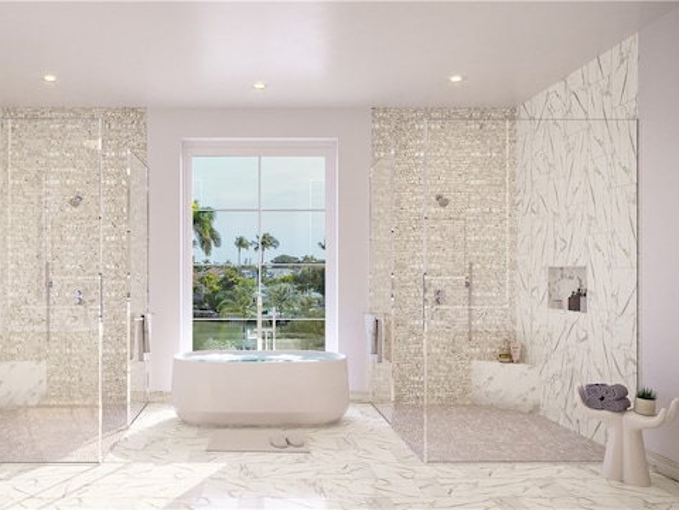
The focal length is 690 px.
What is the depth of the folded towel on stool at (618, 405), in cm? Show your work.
Edge pixels: (602, 406), (631, 403)
Actual size across the view ≈ 16.0 cm
Apparent size = √((631 - 602)² + (406 - 403)²) = 29 px
Depth = focal length · actual size / apparent size = 690 · 16.0 / 29 = 380.7 cm
